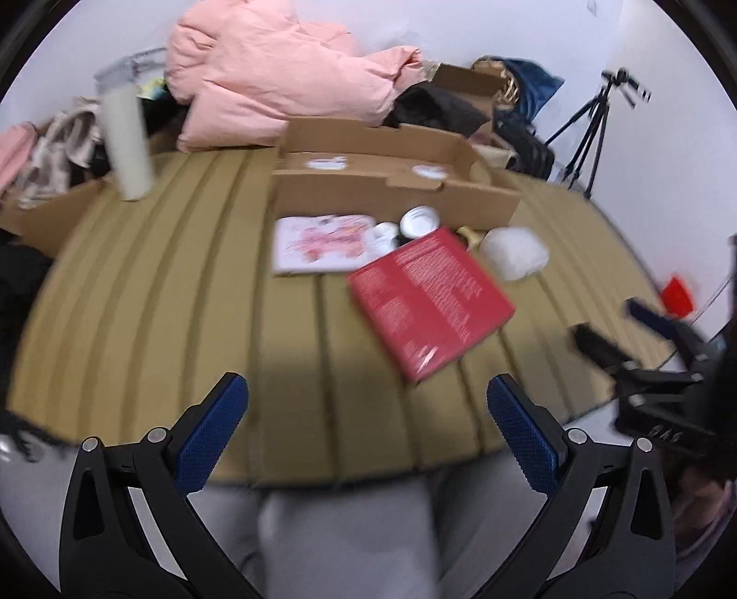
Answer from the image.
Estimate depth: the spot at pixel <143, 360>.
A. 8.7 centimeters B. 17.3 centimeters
B
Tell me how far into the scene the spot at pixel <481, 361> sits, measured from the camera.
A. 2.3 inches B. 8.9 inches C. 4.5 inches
B
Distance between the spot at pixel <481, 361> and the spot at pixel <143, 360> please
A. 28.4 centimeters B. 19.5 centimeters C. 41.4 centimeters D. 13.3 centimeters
A
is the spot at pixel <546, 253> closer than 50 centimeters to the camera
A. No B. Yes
B
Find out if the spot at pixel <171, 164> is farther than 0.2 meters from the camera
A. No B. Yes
B
